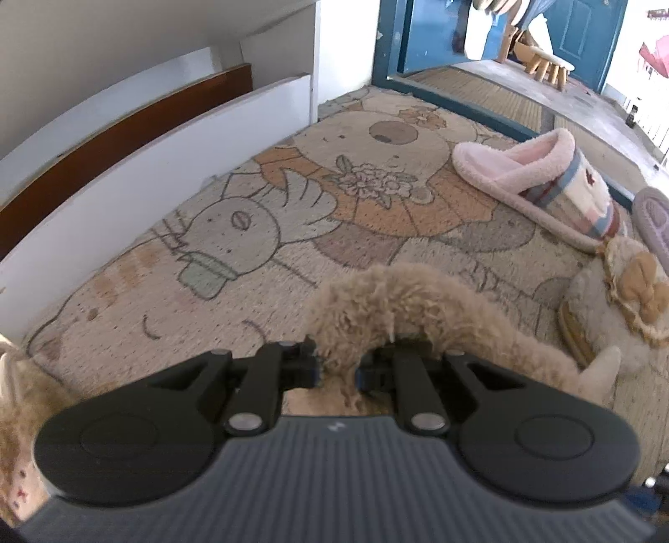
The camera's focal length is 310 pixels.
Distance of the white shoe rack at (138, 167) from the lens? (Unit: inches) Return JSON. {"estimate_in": 9.5}
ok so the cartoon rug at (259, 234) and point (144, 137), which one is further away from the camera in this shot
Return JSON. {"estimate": "point (144, 137)"}
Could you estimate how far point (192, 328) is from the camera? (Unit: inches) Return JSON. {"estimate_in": 8.7}
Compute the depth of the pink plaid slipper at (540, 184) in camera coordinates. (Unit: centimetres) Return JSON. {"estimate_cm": 29.5}
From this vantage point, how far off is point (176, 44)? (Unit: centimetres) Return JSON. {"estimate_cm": 24.0}
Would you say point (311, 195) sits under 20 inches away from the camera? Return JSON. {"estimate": true}
